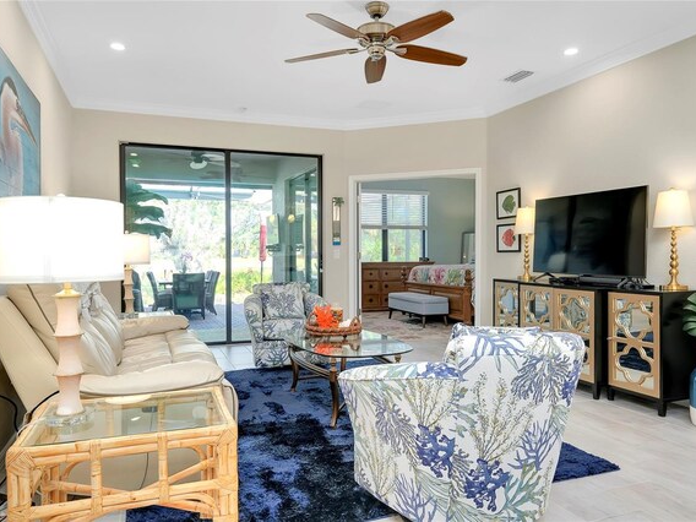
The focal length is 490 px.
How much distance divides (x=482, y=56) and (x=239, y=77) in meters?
2.24

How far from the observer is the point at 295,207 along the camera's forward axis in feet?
21.3

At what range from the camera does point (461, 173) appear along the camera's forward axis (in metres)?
6.07

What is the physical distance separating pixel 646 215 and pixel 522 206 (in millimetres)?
1581

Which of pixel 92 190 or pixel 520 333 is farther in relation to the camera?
pixel 92 190

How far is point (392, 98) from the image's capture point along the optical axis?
5436 mm

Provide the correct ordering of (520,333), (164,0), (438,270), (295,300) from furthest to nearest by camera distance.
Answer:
(438,270), (295,300), (164,0), (520,333)

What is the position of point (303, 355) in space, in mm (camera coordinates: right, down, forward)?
(-380, 808, 4200)

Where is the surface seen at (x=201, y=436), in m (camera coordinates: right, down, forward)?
(-0.48, 0.58, 1.62)

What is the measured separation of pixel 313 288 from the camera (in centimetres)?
650

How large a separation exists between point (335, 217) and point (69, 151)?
10.1ft

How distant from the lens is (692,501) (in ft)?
7.38

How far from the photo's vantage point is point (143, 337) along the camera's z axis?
3.88 m

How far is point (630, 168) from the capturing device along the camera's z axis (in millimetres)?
4088

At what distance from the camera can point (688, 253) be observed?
11.8 feet

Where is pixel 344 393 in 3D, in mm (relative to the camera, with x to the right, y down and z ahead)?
(-13, 563, 2090)

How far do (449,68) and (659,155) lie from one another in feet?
6.21

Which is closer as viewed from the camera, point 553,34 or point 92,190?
point 553,34

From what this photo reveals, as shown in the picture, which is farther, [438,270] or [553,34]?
[438,270]

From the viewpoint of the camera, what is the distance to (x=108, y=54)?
415cm

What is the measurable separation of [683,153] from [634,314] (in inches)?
49.2

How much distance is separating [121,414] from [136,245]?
117 inches

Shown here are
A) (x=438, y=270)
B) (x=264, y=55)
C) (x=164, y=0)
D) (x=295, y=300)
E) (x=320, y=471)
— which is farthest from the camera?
(x=438, y=270)
